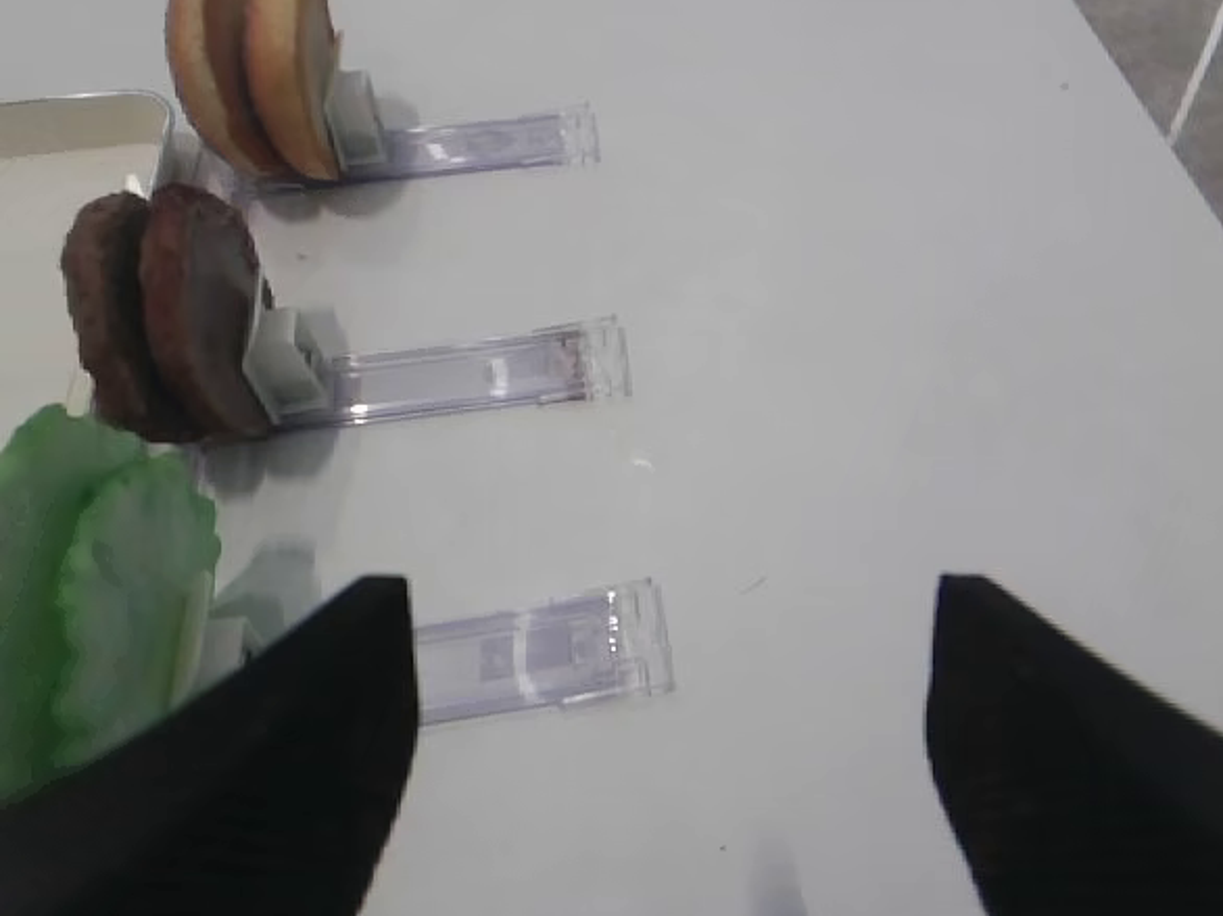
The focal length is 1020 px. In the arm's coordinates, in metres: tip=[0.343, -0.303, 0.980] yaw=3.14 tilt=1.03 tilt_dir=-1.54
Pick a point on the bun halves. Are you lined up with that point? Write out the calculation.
Bun halves: at (257, 63)
Going straight down, the gripper lands: below the image
Offset right in the image ≈ -0.175 m
Offset up in the image ≈ 0.318 m
Image right, in the arm's axes = (cos(yaw), sin(yaw)) = (cos(3.14), sin(3.14)) = (-1.000, 0.002)
Image up, in the arm's axes = (-sin(yaw), cos(yaw)) = (-0.002, -1.000)
Move = offset right * image right + offset up * image up = -0.175 * (-1.000, 0.002) + 0.318 * (-0.002, -1.000) = (0.174, -0.318) m
Goal = tip + move = (0.343, -0.303) + (0.174, -0.318) = (0.517, -0.621) m
Length of the move = sqrt(0.174^2 + (-0.318)^2) = 0.362 m
Lined up (within 0.02 m)? 0.362 >= 0.02, so no
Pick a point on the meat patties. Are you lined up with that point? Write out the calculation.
Meat patties: at (157, 307)
Going straight down, the gripper lands: below the image
Offset right in the image ≈ -0.168 m
Offset up in the image ≈ 0.174 m
Image right, in the arm's axes = (cos(yaw), sin(yaw)) = (cos(3.14), sin(3.14)) = (-1.000, 0.002)
Image up, in the arm's axes = (-sin(yaw), cos(yaw)) = (-0.002, -1.000)
Move = offset right * image right + offset up * image up = -0.168 * (-1.000, 0.002) + 0.174 * (-0.002, -1.000) = (0.168, -0.174) m
Goal = tip + move = (0.343, -0.303) + (0.168, -0.174) = (0.511, -0.477) m
Length of the move = sqrt(0.168^2 + (-0.174)^2) = 0.242 m
Lined up (within 0.02 m)? 0.242 >= 0.02, so no
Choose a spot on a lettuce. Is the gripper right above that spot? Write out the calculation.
Lettuce: at (94, 576)
Going straight down, the gripper lands: below the image
Offset right in the image ≈ -0.146 m
Offset up in the image ≈ 0.070 m
Image right, in the arm's axes = (cos(yaw), sin(yaw)) = (cos(3.14), sin(3.14)) = (-1.000, 0.002)
Image up, in the arm's axes = (-sin(yaw), cos(yaw)) = (-0.002, -1.000)
Move = offset right * image right + offset up * image up = -0.146 * (-1.000, 0.002) + 0.070 * (-0.002, -1.000) = (0.146, -0.070) m
Goal = tip + move = (0.343, -0.303) + (0.146, -0.070) = (0.489, -0.373) m
Length of the move = sqrt(0.146^2 + (-0.070)^2) = 0.162 m
Lined up (within 0.02 m)? 0.162 >= 0.02, so no
